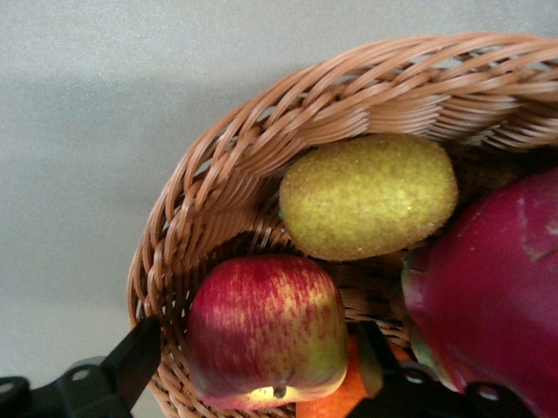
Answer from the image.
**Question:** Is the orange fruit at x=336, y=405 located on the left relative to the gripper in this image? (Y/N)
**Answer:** N

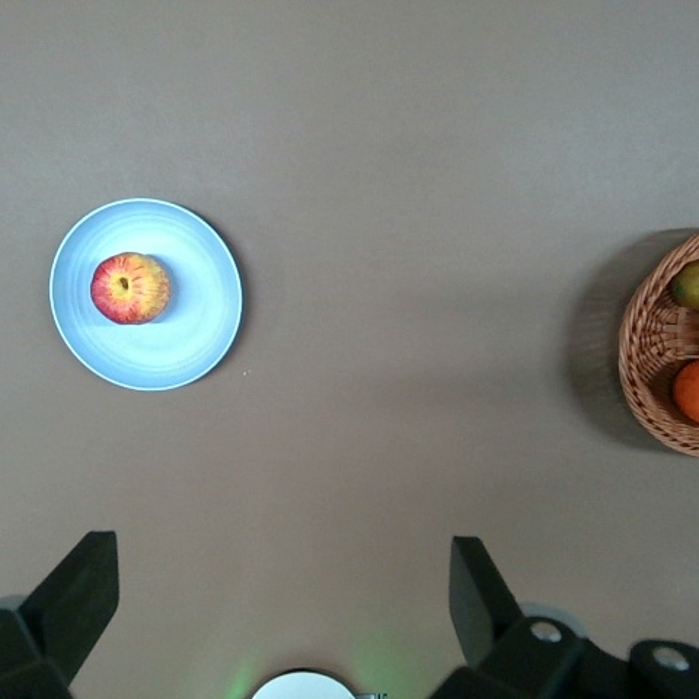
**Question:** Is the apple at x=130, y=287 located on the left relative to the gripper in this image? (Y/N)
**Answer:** Y

